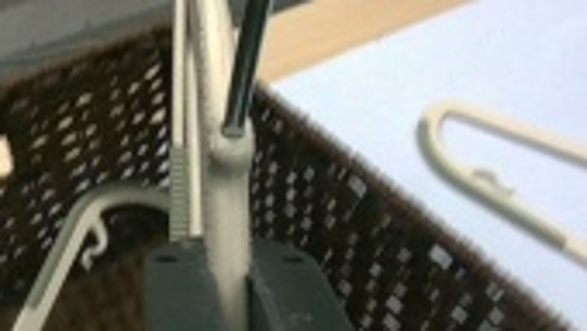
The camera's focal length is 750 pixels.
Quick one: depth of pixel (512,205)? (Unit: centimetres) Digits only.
37.9

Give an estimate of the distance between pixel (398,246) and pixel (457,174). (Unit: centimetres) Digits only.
5.8

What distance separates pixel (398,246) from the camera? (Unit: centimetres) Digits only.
36.4

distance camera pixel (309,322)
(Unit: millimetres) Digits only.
86

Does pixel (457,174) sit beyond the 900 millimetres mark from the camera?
No.

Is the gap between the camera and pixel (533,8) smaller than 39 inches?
Yes.

